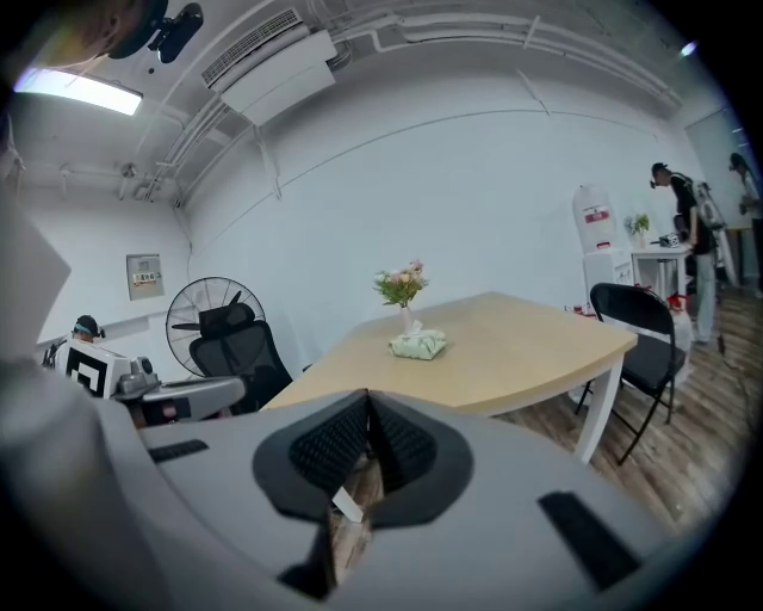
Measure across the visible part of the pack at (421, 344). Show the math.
Actual size ≈ 18.4 cm
Opposite edges: (389, 344), (446, 344)
Size in the image = 446 - 389 = 57 px
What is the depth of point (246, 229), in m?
1.53
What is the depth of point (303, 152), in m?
1.30
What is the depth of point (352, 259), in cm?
133.8
